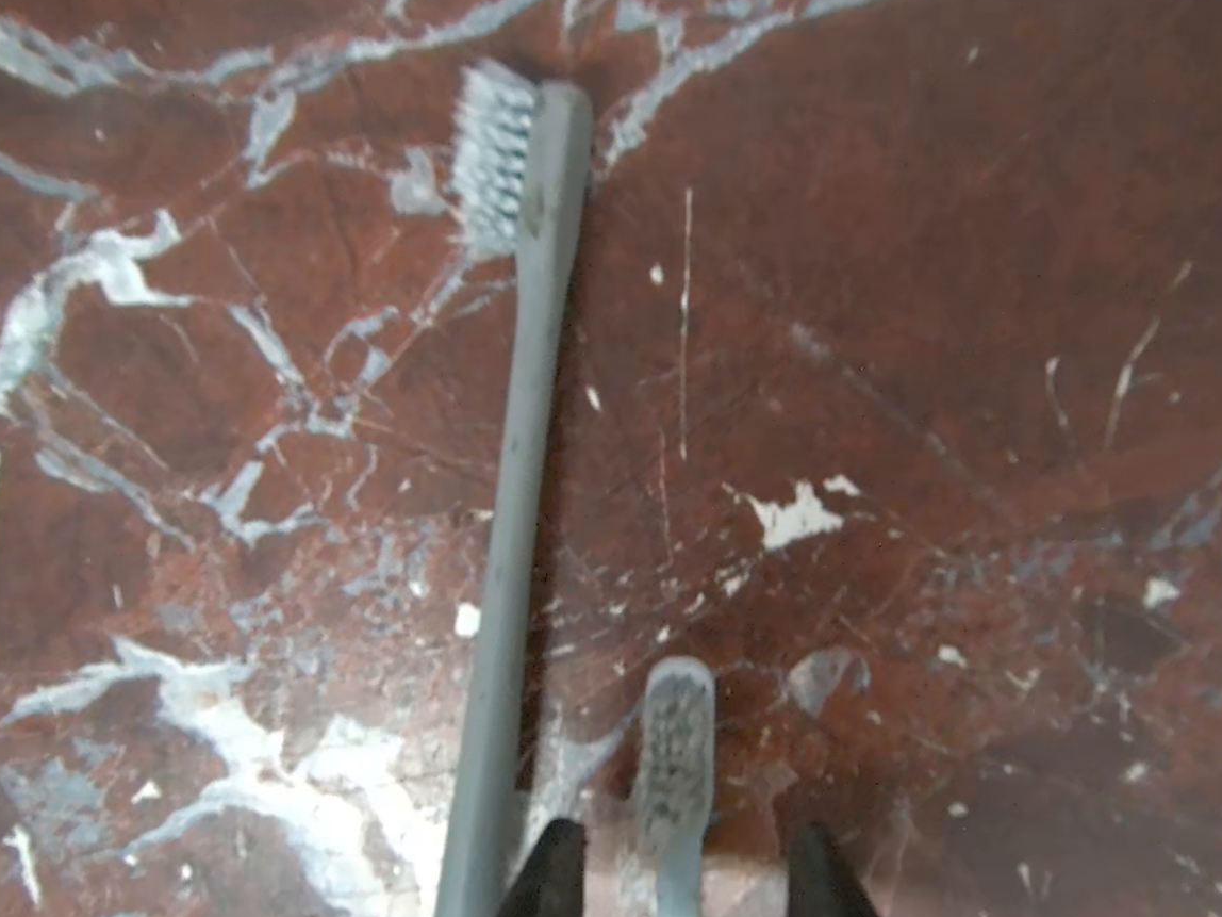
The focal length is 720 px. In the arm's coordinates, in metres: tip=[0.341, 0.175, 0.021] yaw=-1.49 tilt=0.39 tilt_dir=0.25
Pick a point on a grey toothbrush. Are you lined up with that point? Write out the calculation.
Grey toothbrush: pixel (523, 128)
Spot straight below the gripper: (688, 804)
Error right in the image ≈ -0.022 m
Error up in the image ≈ 0.088 m
Image right, in the arm's axes = (cos(yaw), sin(yaw)) = (cos(-1.49), sin(-1.49)) = (0.081, -0.997)
Image up, in the arm's axes = (-sin(yaw), cos(yaw)) = (0.997, 0.081)
Move = error right × image right + error up × image up = -0.022 × (0.081, -0.997) + 0.088 × (0.997, 0.081) = (0.086, 0.029) m
Goal = tip + move = (0.341, 0.175) + (0.086, 0.029) = (0.427, 0.204) m
Distance to move = √(0.086² + 0.029²) = 0.091 m
Lined up (within 0.02 m)? 0.091 ≥ 0.02, so no
